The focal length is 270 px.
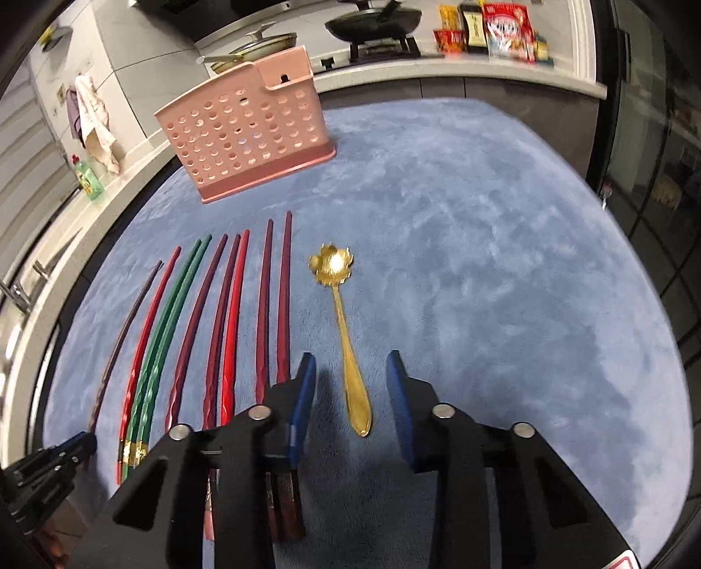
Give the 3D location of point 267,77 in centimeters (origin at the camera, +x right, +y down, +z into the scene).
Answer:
(-10.2, -25.9, 23.5)

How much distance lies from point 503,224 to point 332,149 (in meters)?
0.21

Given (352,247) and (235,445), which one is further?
(352,247)

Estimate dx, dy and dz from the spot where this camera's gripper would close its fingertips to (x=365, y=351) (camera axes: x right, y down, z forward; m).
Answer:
(0.006, -0.006, 0.012)

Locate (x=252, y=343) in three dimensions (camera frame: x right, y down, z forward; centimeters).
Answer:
(-6.2, 3.1, 16.0)

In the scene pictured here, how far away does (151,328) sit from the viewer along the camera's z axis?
0.620ft

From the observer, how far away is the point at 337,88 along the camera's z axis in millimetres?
530

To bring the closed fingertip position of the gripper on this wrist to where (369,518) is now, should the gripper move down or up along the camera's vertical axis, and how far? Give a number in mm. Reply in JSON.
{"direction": "down", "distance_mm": 63}

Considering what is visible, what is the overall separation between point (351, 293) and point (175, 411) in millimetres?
140

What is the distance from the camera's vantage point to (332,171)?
266 millimetres

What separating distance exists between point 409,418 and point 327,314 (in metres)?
0.09

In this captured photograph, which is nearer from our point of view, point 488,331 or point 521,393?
point 521,393

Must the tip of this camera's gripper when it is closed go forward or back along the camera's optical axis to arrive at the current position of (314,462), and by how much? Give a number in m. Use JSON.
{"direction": "back", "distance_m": 0.018}

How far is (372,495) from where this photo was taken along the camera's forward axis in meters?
0.10

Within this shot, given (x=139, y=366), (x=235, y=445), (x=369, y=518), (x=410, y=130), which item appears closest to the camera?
(x=235, y=445)

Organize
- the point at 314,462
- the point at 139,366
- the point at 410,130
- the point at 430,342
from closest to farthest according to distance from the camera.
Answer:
the point at 314,462, the point at 430,342, the point at 139,366, the point at 410,130

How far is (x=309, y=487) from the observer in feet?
0.34

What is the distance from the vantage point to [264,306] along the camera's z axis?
6.75 inches

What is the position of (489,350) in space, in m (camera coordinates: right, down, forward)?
(0.070, 0.029, 0.125)

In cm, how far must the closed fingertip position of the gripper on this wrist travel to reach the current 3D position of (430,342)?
4.2

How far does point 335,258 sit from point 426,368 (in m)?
0.09

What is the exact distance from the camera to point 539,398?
104 mm

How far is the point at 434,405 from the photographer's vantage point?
0.265 ft

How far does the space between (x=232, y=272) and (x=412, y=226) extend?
0.473 feet

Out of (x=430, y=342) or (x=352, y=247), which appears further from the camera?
(x=352, y=247)

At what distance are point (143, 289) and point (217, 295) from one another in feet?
0.39

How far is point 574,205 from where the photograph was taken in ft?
0.56
